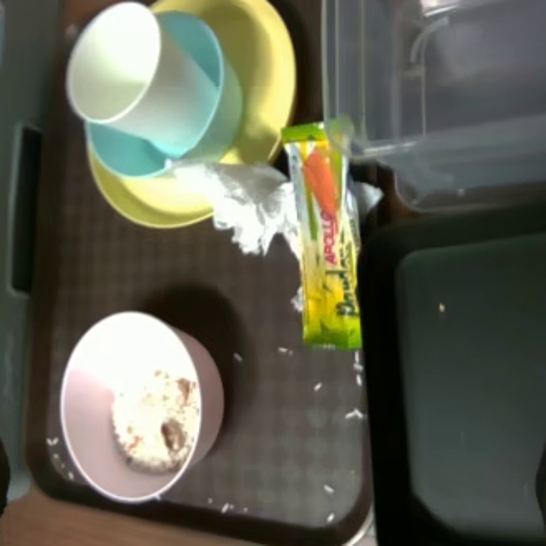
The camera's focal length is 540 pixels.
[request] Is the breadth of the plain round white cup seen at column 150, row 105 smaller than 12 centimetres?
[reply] yes
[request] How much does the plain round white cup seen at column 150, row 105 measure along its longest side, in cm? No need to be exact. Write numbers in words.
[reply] nine centimetres
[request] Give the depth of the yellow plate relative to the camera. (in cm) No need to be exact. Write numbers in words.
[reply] forty-one centimetres
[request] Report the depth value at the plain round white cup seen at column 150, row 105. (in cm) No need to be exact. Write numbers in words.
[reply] thirty-two centimetres
